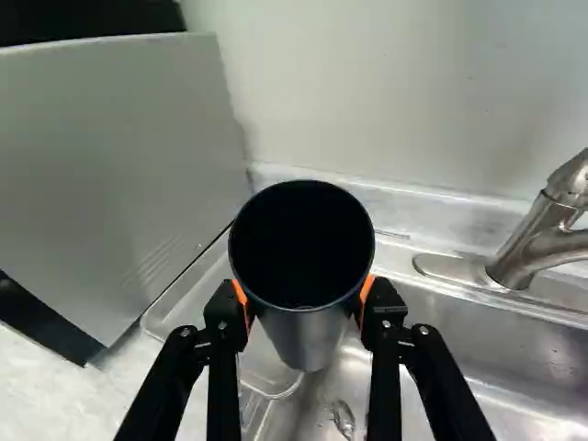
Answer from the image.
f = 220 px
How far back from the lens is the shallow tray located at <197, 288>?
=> 35.7 cm
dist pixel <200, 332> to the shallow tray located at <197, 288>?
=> 26.2 cm
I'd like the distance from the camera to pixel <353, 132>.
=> 38.3 cm
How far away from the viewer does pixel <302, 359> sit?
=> 15.8 cm
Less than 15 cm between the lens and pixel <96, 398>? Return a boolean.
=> false
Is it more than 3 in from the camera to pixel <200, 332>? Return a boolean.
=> true
